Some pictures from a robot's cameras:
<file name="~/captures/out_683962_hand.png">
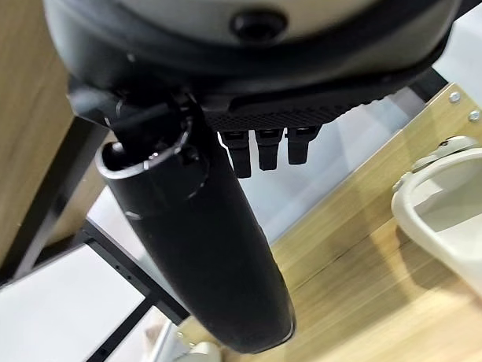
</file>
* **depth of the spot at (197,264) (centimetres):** 6.6
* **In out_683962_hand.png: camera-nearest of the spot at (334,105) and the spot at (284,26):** spot at (284,26)
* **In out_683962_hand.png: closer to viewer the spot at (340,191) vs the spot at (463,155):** spot at (463,155)
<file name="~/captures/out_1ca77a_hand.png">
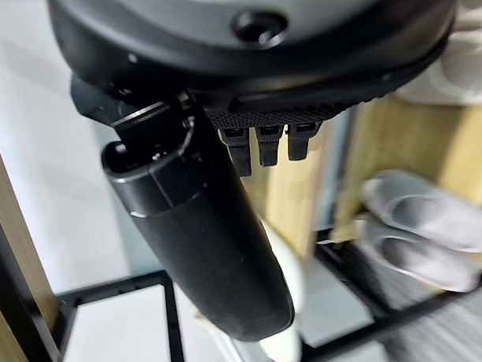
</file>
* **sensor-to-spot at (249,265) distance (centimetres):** 7.4
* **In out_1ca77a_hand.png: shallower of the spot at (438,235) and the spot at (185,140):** spot at (185,140)
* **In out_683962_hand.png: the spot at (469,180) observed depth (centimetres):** 22.8
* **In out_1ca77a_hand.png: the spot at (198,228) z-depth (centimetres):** 6.2
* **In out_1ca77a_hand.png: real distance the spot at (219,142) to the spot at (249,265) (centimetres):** 3.9
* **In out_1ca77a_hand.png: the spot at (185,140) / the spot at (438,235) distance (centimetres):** 54.7
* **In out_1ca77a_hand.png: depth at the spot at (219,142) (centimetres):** 6.5
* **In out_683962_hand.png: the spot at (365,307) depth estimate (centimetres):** 27.0
